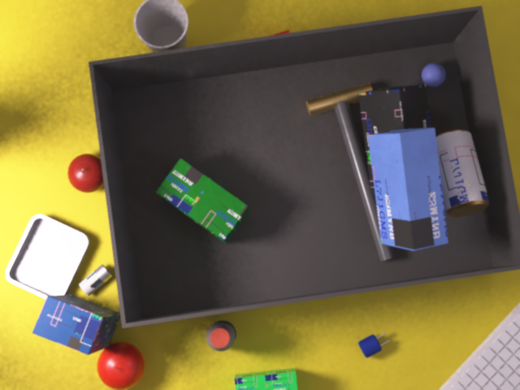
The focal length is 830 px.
The direct distance between the hammer at pixel x=354, y=153 and the tray at pixel x=48, y=257 works out to 54 cm.
The straight-line distance between the cup at pixel x=162, y=24 and the ball at pixel x=433, y=75 is 47 cm.
Pixel x=20, y=177 is at a depth of 140 cm.
From where the picture was taken, the ball at pixel x=433, y=75 is about 137 cm away.
The camera sees the tray at pixel x=48, y=257 at a depth of 138 cm.
